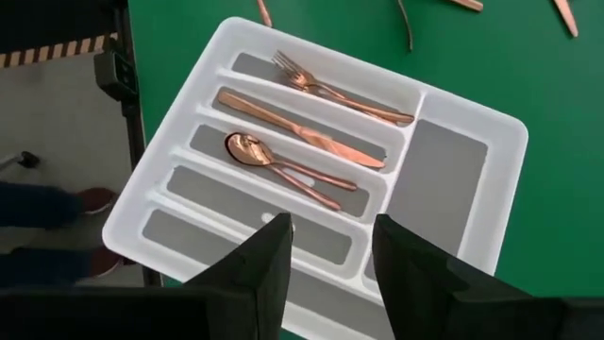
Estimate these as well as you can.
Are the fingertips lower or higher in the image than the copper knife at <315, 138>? lower
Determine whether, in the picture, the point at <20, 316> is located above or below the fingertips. below
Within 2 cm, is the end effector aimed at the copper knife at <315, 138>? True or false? false
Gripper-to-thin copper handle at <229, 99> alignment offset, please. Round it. left 11 cm; up 0 cm
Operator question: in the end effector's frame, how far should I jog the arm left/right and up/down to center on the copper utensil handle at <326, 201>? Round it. right 2 cm; down 10 cm
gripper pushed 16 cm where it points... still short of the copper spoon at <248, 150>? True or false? true
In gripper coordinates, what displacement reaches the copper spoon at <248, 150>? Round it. left 8 cm; down 5 cm; forward 25 cm
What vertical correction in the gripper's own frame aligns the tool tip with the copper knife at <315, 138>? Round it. down 4 cm
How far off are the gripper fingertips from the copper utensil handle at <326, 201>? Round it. 25 cm
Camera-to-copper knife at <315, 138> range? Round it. 38 cm
